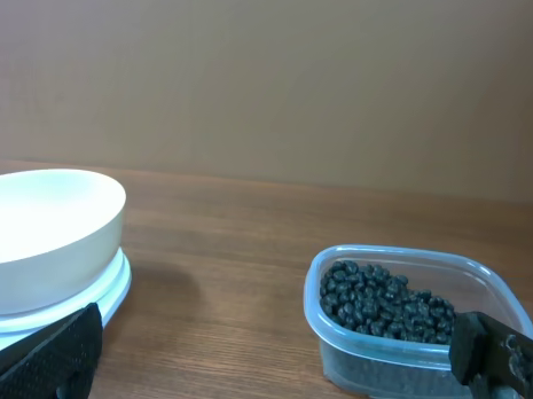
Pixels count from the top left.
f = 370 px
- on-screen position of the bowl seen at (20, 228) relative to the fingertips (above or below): above
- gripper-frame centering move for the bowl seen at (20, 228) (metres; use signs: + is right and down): (-0.26, 0.11)
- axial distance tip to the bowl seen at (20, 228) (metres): 0.24
